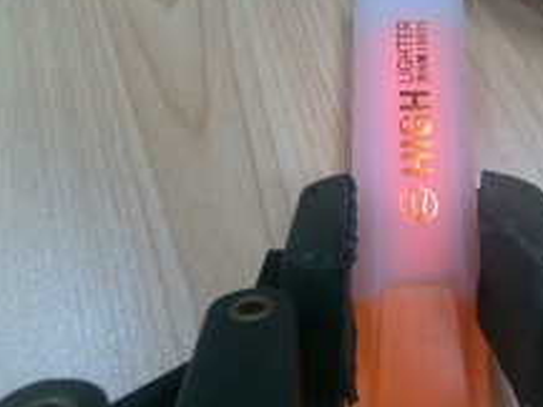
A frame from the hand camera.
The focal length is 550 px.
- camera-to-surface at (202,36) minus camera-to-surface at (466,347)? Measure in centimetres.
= 6.3
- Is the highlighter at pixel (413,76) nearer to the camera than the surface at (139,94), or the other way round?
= highlighter at pixel (413,76)
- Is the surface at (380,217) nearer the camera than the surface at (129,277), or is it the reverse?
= surface at (380,217)
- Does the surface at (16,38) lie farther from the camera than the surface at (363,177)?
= yes
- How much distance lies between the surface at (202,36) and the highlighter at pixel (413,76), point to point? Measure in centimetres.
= 6.5
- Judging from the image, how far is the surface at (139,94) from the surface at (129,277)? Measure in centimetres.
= 4.5
